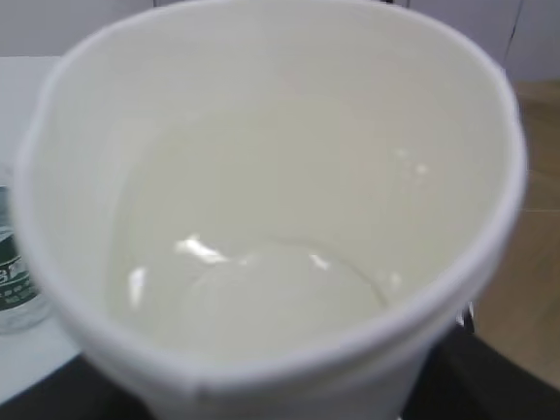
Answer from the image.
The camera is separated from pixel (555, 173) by 1.6 m.
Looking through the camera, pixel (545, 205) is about 1.5 m away.
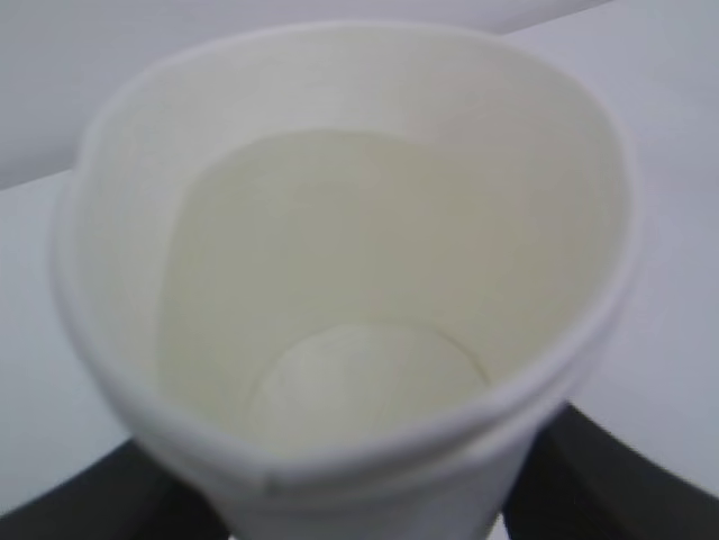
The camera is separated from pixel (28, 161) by 0.3 m.
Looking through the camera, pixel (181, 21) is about 0.3 m away.
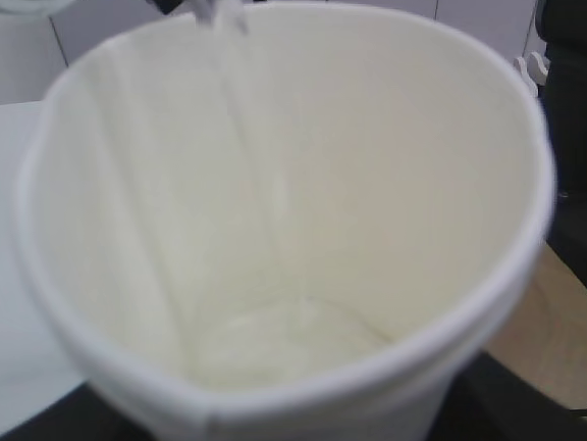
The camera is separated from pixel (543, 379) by 1.1 m.
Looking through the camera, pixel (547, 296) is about 1.3 m away.
